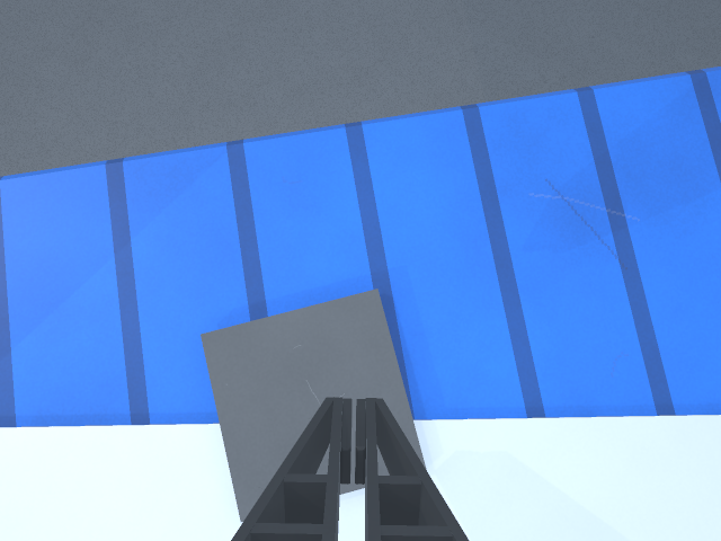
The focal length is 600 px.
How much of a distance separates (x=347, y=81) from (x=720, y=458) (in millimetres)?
995

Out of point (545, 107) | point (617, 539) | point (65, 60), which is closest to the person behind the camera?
point (617, 539)

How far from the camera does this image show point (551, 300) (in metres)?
0.16

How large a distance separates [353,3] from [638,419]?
1077 mm

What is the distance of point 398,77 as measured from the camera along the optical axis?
1.07 metres

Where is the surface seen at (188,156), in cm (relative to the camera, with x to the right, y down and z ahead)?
(-4.8, -3.2, 16.8)

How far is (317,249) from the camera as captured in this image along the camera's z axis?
0.16 meters

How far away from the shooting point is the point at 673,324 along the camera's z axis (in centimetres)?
16.2

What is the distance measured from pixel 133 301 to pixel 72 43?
1.10m

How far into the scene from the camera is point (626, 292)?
0.535 feet

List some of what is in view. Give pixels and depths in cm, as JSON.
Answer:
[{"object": "tile", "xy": [294, 379], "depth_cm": 15.4}]

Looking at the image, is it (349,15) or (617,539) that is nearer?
(617,539)

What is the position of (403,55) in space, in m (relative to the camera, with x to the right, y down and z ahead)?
(0.078, -0.387, 1.074)

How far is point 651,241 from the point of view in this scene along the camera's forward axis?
166 mm

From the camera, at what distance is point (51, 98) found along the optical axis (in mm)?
1050

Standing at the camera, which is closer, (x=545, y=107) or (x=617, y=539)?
(x=617, y=539)

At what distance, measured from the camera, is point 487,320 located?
16.1cm

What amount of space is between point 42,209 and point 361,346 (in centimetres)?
9.6
